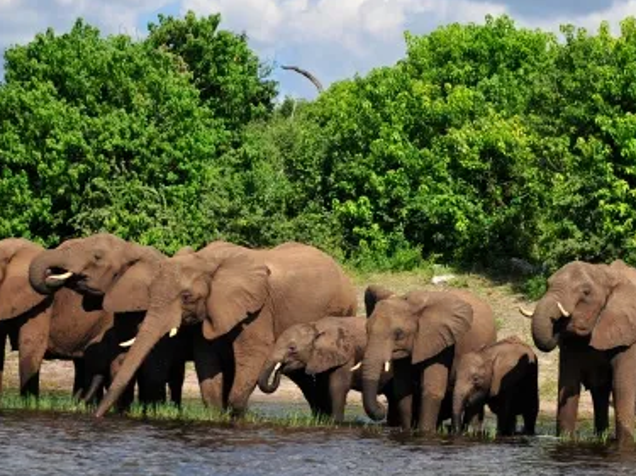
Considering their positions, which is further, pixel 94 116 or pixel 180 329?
pixel 94 116

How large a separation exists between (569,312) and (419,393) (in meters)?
3.30

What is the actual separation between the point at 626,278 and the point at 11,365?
15.6m

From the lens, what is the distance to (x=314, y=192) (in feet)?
148

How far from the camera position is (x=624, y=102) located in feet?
122

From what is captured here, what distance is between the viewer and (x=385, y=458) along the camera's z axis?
20.1 metres

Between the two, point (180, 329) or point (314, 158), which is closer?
point (180, 329)

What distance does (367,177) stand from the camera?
44208mm

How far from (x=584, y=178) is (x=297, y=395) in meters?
9.99

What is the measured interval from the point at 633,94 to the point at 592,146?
4.41 feet

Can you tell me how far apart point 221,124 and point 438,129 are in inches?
346

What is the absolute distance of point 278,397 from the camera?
1187 inches

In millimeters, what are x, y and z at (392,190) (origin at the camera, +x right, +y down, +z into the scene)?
(1792, -1140, 43649)

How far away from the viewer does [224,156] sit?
45624 millimetres

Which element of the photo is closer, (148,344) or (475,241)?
(148,344)

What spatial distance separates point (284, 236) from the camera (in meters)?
42.0

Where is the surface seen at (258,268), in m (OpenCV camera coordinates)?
(-0.80, 0.41, 24.68)

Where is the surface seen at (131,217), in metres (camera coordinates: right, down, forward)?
(-4.13, -0.45, 40.43)

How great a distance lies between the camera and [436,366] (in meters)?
23.6

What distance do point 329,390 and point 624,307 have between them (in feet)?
15.0

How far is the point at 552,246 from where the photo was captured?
37.5 meters
